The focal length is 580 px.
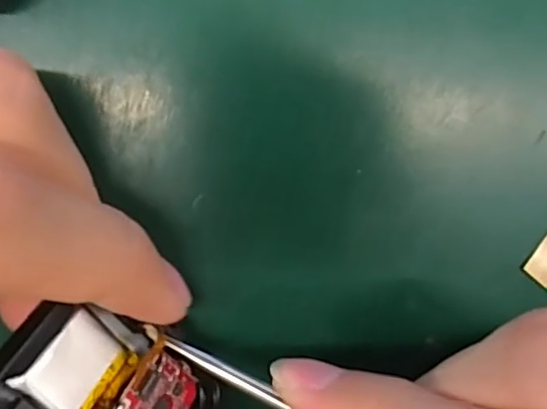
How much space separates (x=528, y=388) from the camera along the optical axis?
90 millimetres

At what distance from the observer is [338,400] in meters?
0.103

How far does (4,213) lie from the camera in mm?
72

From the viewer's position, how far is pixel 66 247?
8.2cm

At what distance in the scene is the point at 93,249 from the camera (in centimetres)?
8.6

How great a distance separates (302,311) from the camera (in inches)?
5.17

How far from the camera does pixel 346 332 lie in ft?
0.430

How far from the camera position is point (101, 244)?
88 mm

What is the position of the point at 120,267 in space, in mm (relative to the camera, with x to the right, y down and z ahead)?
(-24, 10, 92)

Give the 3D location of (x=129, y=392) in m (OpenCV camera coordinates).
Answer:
(-0.028, 0.036, 0.111)

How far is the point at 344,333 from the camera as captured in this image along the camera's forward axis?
0.131 meters
